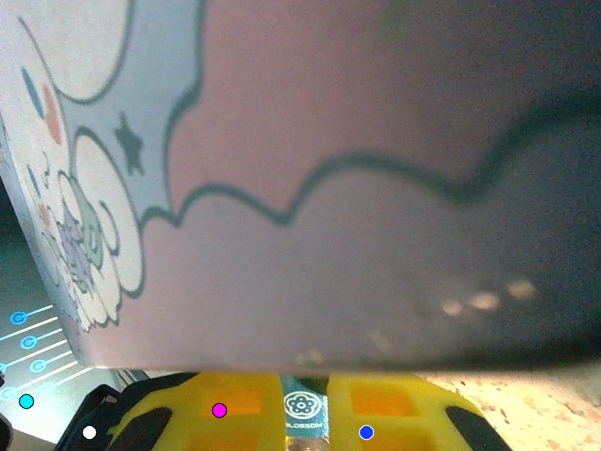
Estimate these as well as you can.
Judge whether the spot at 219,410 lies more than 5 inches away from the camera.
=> No.
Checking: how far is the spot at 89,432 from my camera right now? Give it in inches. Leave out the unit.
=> 5.1
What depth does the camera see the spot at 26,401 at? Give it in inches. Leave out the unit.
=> 19.5
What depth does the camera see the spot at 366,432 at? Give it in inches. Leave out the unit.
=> 2.2
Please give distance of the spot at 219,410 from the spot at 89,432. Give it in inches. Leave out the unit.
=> 3.9
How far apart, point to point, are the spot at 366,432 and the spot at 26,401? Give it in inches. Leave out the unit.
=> 24.4
